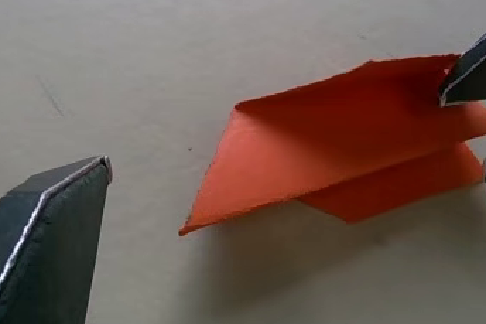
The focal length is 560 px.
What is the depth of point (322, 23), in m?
0.29
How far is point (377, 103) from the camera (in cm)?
20.8
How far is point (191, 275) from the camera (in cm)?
17.4
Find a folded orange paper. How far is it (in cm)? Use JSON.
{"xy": [349, 150], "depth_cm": 19.2}
